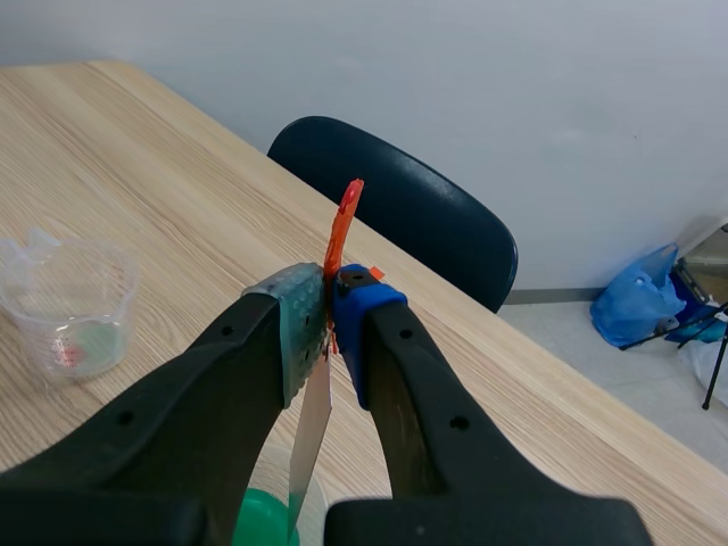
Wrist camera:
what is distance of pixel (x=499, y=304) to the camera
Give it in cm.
Roughly 59.0 cm.

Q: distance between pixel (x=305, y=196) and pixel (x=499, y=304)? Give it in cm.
Roughly 31.8 cm.

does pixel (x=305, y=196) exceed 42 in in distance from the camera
No.

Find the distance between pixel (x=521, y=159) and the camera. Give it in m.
Roughly 1.261 m.

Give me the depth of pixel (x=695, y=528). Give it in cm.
Roughly 43.5 cm.

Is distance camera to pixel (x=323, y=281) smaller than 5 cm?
No.

